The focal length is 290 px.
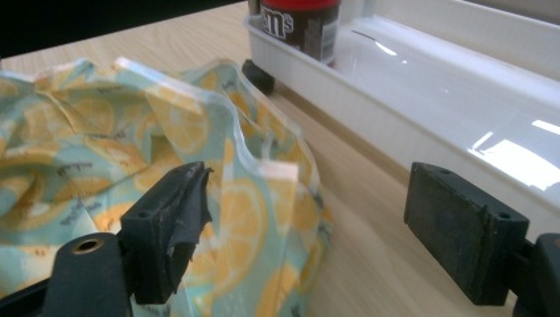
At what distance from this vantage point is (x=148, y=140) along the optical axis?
22.2 cm

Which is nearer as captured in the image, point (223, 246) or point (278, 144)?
point (223, 246)

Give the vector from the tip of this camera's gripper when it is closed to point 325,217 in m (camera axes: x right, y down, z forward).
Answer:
(0.023, 0.034, 0.086)

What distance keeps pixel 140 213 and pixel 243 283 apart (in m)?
0.051

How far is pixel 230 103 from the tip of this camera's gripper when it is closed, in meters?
0.067

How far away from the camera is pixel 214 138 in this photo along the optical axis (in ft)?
0.568

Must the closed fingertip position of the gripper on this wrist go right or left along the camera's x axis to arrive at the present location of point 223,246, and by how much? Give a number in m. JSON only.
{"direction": "left", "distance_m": 0.032}

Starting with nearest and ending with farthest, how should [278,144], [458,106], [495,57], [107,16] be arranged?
[278,144] < [458,106] < [495,57] < [107,16]

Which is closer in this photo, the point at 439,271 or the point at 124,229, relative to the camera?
the point at 124,229

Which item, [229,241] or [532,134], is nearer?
[229,241]

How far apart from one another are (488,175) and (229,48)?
1.116ft

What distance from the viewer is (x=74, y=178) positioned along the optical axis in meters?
0.206

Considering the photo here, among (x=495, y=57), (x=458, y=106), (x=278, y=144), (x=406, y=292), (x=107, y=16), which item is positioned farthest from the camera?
(x=107, y=16)

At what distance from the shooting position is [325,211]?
202 millimetres

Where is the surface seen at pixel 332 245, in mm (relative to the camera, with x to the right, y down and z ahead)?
(34, 57, 188)

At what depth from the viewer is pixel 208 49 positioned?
37.7 cm

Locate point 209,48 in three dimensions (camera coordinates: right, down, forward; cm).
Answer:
(-9.3, -14.6, 37.9)

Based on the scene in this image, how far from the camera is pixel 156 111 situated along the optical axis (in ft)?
0.595

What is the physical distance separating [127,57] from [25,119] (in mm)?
173

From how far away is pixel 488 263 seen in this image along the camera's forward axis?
65mm

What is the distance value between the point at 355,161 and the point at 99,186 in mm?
197

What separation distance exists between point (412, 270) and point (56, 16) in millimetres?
946

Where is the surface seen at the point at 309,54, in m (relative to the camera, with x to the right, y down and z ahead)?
(0.024, -0.082, 0.228)

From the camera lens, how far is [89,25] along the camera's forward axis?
0.771 m

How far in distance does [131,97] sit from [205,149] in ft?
0.279

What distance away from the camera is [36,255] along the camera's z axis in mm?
176

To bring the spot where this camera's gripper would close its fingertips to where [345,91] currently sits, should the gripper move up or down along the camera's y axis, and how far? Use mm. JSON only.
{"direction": "up", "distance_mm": 49}
